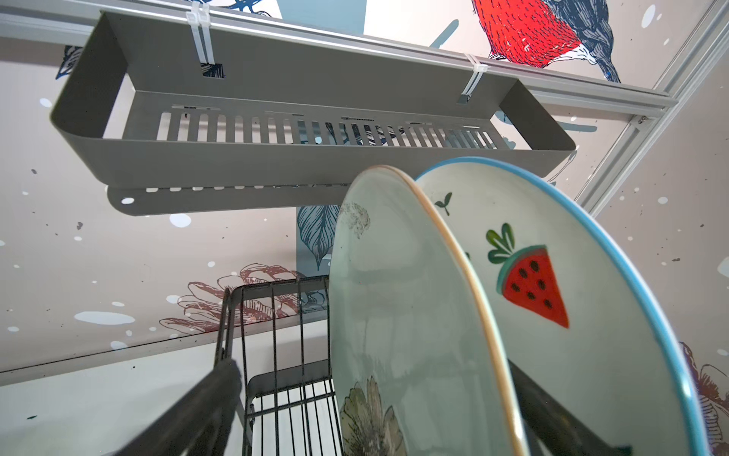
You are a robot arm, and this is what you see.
Prompt: Suppose the flowered plate at [583, 325] and a cup placed at the exact middle of the image trade positions. Which way does the flowered plate at [583, 325] travel, left or right?
Response: left

Prompt: Could the gripper sweep through the whole left half of the photo and hit the part of the flowered plate at [583, 325]?
Response: no

